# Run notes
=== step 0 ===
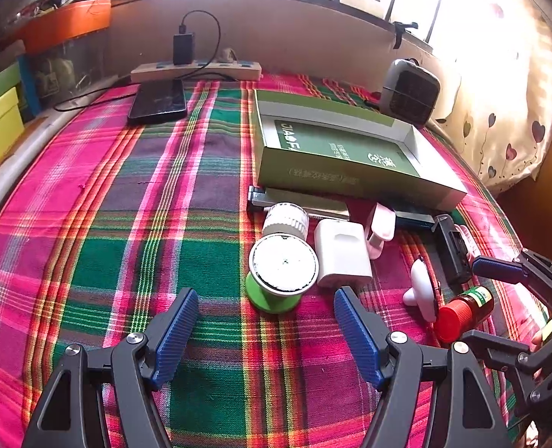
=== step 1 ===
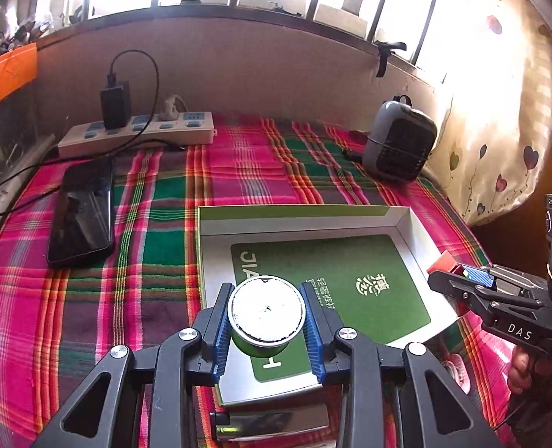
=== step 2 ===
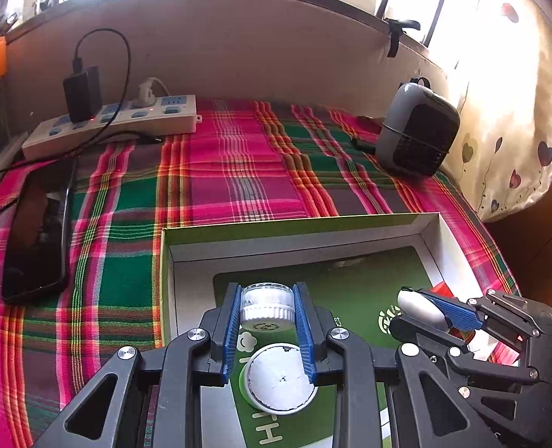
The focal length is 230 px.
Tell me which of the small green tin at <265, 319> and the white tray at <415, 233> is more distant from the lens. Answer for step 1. white tray
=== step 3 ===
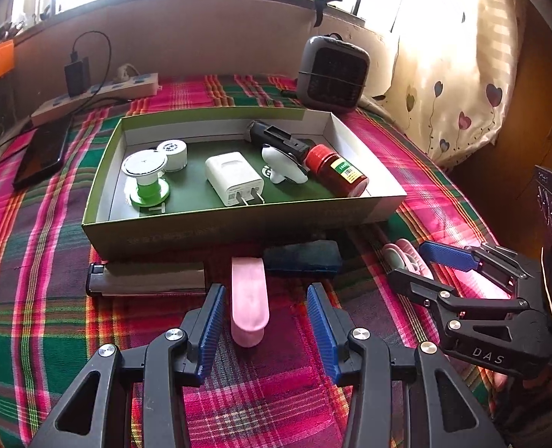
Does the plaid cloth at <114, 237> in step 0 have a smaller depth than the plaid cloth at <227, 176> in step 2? Yes.
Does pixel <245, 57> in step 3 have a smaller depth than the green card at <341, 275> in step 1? No.
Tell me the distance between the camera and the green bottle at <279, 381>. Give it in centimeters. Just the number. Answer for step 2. 8.4
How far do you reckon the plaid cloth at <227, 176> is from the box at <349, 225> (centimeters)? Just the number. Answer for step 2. 11.9
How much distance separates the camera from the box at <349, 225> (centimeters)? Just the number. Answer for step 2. 16.4
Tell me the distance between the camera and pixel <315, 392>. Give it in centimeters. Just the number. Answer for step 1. 12.9
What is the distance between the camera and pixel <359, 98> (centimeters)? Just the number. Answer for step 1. 44.1
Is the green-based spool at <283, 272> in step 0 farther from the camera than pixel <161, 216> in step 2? No.
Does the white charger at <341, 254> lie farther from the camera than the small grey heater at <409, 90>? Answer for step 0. No.
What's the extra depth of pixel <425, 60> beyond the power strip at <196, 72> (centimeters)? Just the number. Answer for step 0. 8.3
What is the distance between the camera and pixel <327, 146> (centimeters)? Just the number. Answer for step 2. 30.2
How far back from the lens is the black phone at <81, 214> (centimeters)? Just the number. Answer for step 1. 17.5
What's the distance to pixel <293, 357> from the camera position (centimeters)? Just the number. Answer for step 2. 9.3
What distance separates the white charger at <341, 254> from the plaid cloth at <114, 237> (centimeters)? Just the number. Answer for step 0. 15.0
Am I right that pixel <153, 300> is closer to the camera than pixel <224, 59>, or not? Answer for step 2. Yes.
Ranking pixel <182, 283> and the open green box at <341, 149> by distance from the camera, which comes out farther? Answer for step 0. open green box at <341, 149>
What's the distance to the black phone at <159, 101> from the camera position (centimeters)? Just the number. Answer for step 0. 25.4
